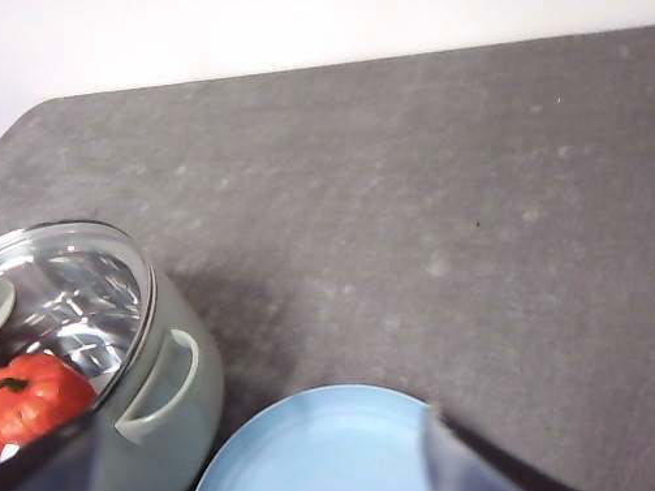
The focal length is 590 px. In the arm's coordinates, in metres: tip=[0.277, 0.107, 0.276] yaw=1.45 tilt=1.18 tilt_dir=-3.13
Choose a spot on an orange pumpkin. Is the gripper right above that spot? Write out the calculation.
Orange pumpkin: at (30, 399)
Spot straight below the gripper: below the image
Error right in the image ≈ -0.211 m
Error up in the image ≈ 0.164 m
Image right, in the arm's axes = (cos(yaw), sin(yaw)) = (cos(1.45), sin(1.45)) = (0.121, 0.993)
Image up, in the arm's axes = (-sin(yaw), cos(yaw)) = (-0.993, 0.121)
Move = error right × image right + error up × image up = -0.211 × (0.121, 0.993) + 0.164 × (-0.993, 0.121) = (-0.188, -0.190) m
Target = tip + move = (0.277, 0.107) + (-0.188, -0.190) = (0.089, -0.083) m
Distance to move = √((-0.188)² + (-0.190)²) = 0.267 m
Lined up (within 0.02 m)? 0.267 ≥ 0.02, so no
